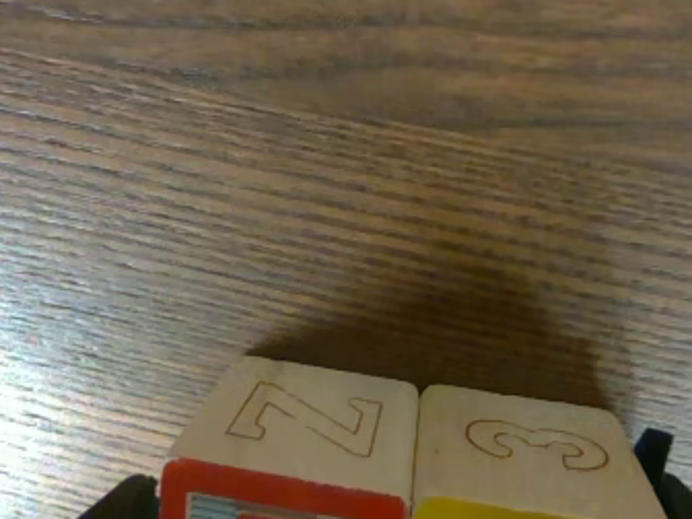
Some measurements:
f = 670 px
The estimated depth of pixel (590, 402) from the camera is ten centimetres.
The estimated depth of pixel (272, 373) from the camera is ten centimetres.
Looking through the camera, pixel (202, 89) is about ten centimetres away.
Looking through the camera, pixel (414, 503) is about eight centimetres away.
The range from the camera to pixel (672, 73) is nine centimetres.
